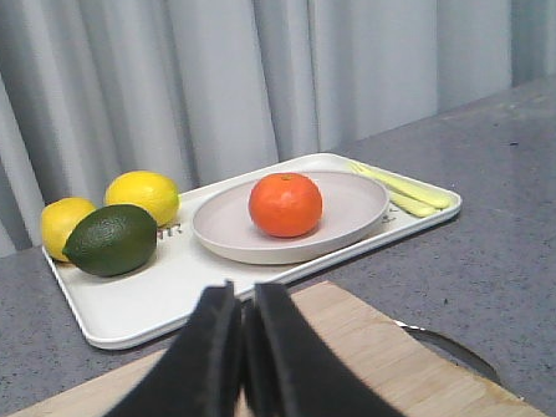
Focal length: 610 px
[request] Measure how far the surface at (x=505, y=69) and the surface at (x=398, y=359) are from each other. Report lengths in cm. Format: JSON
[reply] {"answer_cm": 80.3}
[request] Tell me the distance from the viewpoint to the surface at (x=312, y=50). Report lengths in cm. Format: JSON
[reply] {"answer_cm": 80.0}
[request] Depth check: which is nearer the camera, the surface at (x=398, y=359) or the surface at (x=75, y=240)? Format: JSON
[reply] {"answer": "surface at (x=398, y=359)"}
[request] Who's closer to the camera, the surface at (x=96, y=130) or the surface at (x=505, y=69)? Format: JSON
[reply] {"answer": "surface at (x=96, y=130)"}
